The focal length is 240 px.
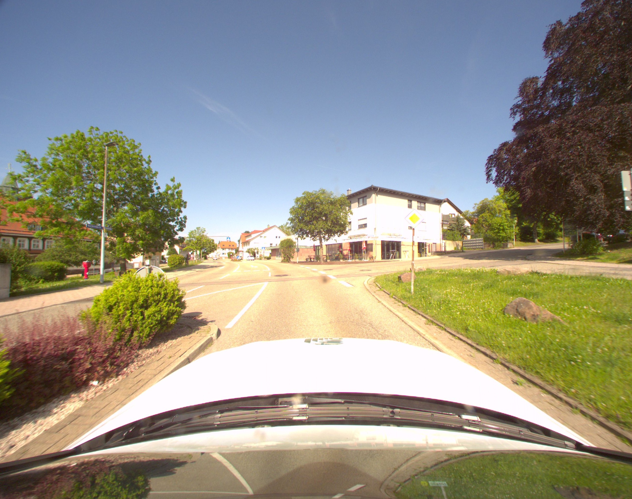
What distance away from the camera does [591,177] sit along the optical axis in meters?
12.0

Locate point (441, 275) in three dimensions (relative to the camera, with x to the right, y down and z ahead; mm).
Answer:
(5148, 1168, 10049)

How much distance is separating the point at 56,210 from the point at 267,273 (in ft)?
47.3

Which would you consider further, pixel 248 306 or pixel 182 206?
pixel 182 206

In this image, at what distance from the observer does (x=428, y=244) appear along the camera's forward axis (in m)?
33.8

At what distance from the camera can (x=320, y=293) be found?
27.4ft

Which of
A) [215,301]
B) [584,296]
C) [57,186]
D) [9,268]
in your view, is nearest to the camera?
[584,296]

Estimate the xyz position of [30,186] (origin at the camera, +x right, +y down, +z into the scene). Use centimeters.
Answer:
(-1906, -402, 1554)

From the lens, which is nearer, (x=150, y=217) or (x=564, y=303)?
(x=564, y=303)

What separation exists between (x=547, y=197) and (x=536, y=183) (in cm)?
107

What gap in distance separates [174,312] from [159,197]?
2316cm

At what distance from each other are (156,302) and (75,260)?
62508 mm

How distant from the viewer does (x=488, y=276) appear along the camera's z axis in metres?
8.61

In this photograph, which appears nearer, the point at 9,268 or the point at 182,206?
the point at 9,268

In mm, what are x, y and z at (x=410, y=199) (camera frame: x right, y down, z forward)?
(12317, -6613, 32398)

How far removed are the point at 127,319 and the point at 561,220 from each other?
22.0 meters

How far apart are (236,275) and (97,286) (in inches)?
283

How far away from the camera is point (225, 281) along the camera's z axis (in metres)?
13.4

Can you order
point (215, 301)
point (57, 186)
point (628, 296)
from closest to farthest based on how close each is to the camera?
point (628, 296) < point (215, 301) < point (57, 186)

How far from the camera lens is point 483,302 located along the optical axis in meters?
5.35

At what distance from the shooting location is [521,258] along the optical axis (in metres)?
18.0

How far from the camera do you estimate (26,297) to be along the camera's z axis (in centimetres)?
883

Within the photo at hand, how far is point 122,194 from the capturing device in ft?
62.0
